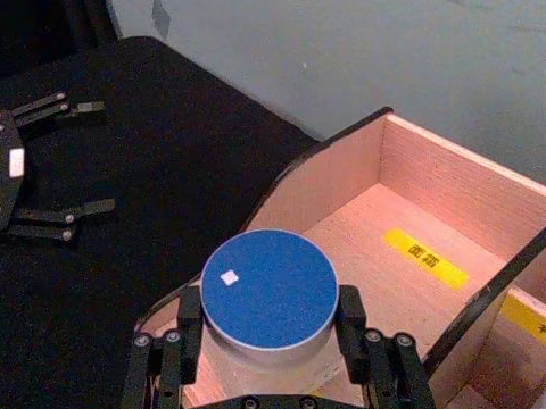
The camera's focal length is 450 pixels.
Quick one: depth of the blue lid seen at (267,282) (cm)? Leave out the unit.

15.1

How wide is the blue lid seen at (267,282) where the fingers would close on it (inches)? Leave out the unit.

1.8

